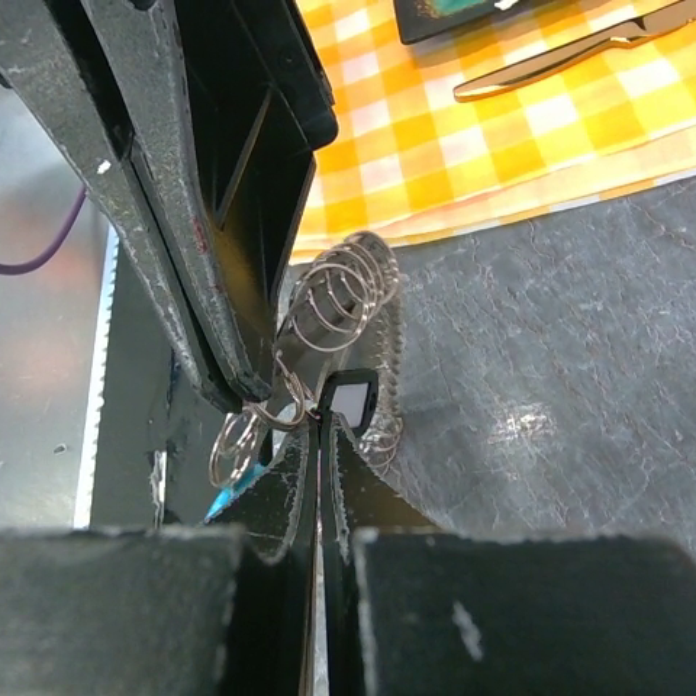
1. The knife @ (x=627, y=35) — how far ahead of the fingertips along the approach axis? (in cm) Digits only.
27.3
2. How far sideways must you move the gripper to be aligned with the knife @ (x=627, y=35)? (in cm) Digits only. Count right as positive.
17.9
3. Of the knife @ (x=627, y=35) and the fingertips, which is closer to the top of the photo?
the knife @ (x=627, y=35)
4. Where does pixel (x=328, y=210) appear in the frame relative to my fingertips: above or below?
above
